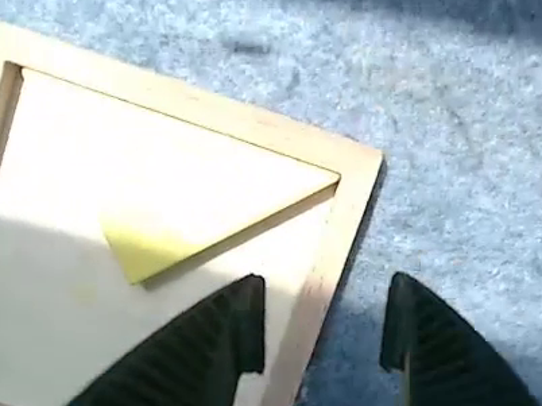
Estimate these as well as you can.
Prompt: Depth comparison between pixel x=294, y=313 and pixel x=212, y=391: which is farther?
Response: pixel x=294, y=313

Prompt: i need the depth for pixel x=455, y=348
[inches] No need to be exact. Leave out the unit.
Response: 4

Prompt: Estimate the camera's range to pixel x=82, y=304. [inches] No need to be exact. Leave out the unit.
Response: 8

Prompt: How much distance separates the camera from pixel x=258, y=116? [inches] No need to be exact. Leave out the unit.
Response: 7

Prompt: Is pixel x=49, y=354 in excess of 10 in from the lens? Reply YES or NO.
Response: NO.

